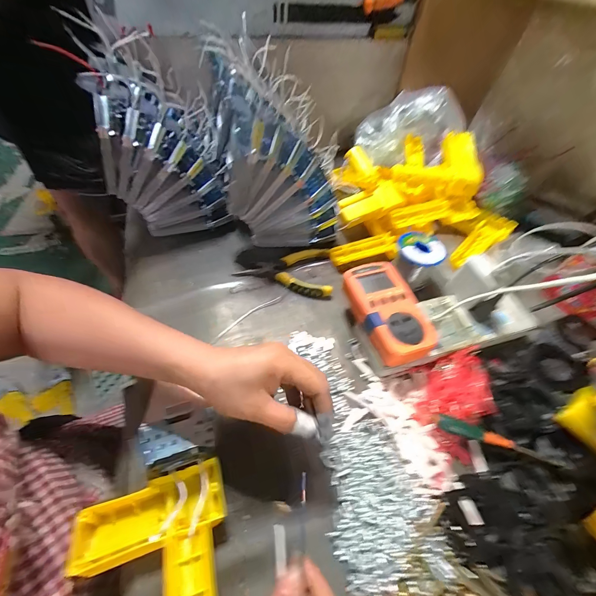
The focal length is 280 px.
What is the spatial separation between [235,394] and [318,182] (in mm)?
300

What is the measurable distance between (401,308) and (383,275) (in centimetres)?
5.0

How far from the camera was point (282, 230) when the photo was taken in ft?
1.451

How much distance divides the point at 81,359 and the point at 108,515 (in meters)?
0.140

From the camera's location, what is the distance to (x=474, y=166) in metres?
0.488

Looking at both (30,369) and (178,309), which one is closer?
(178,309)

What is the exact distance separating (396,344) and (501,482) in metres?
0.169

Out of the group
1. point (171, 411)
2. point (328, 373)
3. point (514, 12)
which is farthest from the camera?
point (514, 12)

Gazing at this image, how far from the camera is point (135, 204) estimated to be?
1.418ft

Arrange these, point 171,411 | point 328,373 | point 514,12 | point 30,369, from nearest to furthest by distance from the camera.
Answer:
point 171,411 < point 328,373 < point 514,12 < point 30,369

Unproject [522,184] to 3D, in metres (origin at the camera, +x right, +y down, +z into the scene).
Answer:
(0.376, -0.190, 0.474)

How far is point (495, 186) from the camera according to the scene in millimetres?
489

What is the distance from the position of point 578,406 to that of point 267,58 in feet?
1.958

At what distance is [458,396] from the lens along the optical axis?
30.9 centimetres

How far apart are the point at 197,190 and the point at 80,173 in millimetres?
363

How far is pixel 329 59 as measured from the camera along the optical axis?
1.496 feet

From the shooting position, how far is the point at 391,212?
18.91 inches

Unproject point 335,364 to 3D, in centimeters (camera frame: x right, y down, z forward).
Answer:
(4.6, 8.2, 35.0)

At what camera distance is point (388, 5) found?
0.498 metres

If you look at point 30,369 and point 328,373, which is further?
point 30,369

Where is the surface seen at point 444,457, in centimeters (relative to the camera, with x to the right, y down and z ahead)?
(15.1, 16.4, 29.1)

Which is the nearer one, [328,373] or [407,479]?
[407,479]

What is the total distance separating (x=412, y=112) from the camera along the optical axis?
0.520 meters
